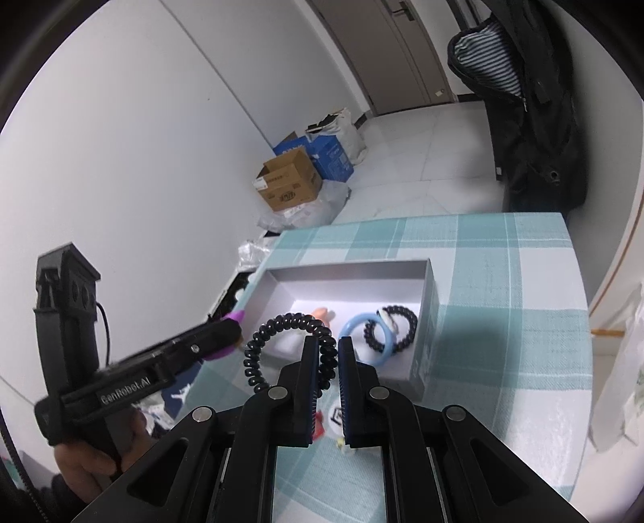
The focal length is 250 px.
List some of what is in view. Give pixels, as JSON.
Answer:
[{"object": "light blue ring", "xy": [352, 325]}, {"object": "black spiral hair tie", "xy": [278, 326]}, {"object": "orange trinket", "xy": [323, 314]}]

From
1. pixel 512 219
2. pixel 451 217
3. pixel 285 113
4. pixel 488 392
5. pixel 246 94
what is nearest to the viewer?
pixel 488 392

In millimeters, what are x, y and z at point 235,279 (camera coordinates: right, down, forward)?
(-446, 1, 1129)

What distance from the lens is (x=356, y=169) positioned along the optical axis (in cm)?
143.1

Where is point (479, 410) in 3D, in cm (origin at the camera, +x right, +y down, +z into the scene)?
(11.2, 9.7, 14.0)

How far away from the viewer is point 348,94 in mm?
1854

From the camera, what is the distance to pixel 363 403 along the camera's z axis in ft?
0.250

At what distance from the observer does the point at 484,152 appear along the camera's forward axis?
982mm

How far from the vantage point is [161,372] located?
0.099 metres

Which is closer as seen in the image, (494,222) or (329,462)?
(329,462)

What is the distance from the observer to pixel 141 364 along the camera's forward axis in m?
0.092

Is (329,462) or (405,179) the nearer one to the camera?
(329,462)

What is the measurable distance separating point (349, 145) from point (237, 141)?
0.691 meters

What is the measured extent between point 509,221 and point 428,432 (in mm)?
268

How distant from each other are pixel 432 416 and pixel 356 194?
127.3 centimetres

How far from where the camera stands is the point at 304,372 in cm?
9.2

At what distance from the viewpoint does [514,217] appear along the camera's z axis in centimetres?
22.5

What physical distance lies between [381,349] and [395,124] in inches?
82.28
